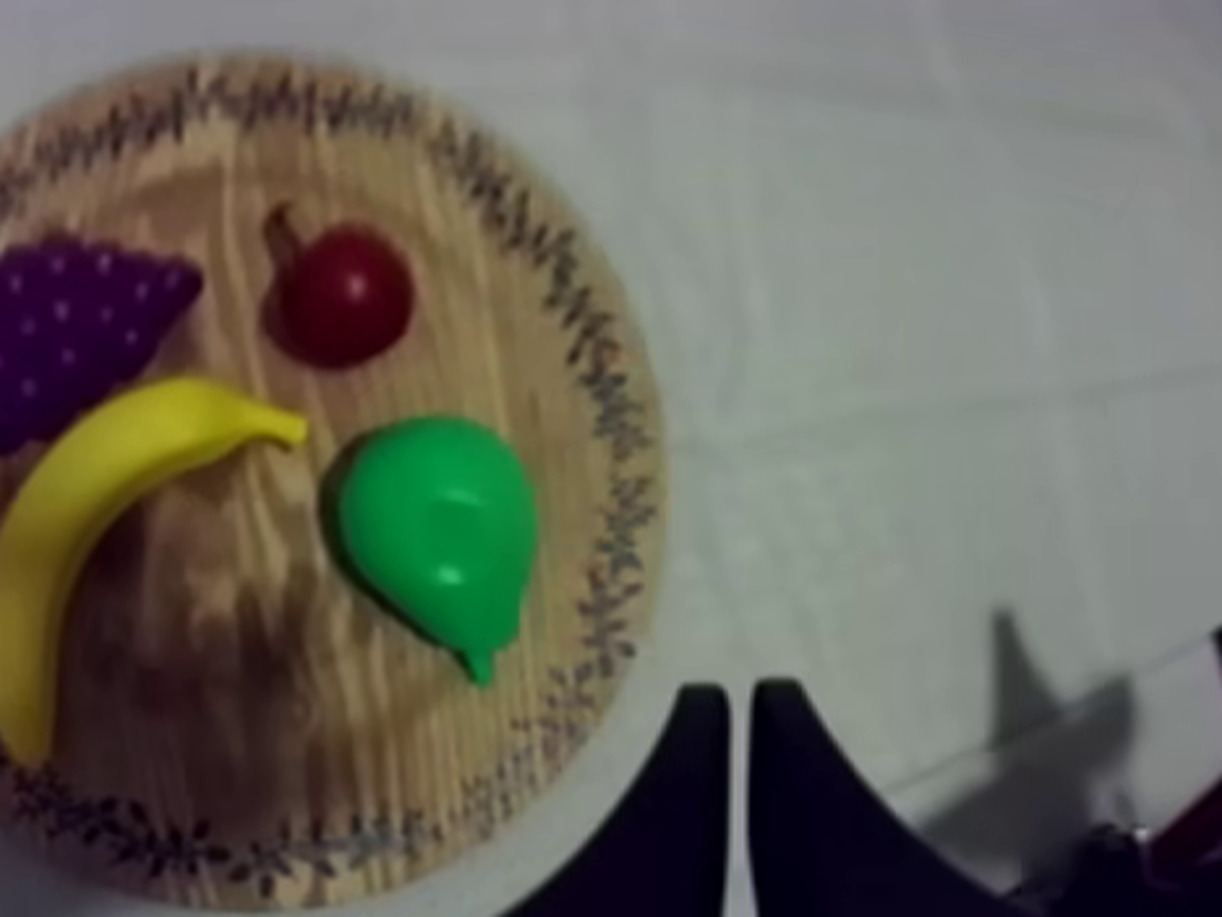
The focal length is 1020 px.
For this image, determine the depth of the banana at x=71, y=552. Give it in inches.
10.8 inches

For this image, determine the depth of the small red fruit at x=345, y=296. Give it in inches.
12.8 inches

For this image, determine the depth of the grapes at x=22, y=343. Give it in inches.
10.2 inches

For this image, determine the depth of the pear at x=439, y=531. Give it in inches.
12.5 inches

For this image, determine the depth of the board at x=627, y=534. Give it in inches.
15.9 inches

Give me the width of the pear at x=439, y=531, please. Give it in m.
0.080 metres

